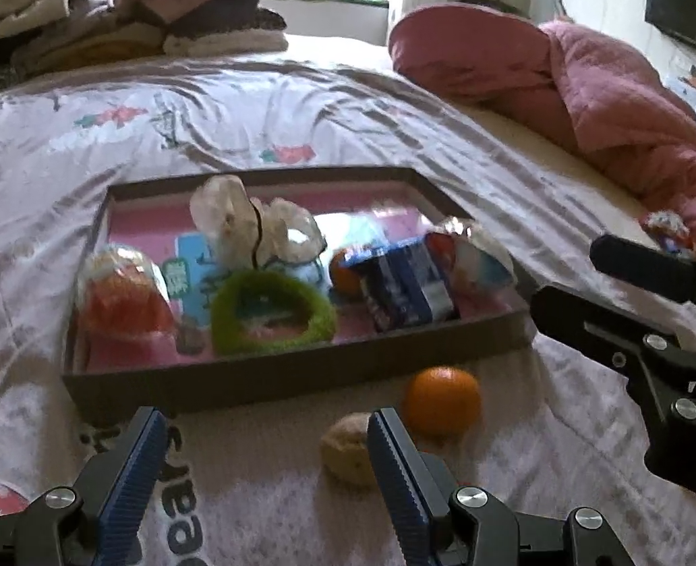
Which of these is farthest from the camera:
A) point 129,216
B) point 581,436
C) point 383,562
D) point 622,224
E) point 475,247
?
point 622,224

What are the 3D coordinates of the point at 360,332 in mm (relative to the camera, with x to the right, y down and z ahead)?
(8, 30, 258)

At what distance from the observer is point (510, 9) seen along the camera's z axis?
2630mm

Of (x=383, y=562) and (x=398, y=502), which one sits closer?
(x=398, y=502)

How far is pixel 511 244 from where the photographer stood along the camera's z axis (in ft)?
1.270

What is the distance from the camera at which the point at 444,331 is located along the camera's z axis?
23.0 centimetres

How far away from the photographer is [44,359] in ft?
0.655

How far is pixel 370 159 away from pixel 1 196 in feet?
1.436

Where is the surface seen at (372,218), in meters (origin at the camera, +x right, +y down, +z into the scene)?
(0.023, -0.059, 0.380)

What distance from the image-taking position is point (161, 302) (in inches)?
8.39

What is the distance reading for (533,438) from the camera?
216 mm

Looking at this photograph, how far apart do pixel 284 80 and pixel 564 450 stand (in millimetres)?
736

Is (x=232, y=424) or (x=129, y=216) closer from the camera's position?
(x=232, y=424)

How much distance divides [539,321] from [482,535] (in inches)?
3.39

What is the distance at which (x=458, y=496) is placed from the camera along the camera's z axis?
7.8 cm

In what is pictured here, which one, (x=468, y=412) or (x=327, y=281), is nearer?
(x=468, y=412)

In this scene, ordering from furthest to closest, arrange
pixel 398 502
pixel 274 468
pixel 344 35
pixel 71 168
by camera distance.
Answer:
1. pixel 344 35
2. pixel 71 168
3. pixel 274 468
4. pixel 398 502

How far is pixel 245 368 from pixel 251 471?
5.0cm

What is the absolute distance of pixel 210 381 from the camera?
7.51 inches

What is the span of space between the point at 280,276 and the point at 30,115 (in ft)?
2.065

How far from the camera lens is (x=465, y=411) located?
7.76 inches

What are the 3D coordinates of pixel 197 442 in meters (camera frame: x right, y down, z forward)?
(-0.072, 0.079, 0.184)

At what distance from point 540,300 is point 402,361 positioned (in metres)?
0.113
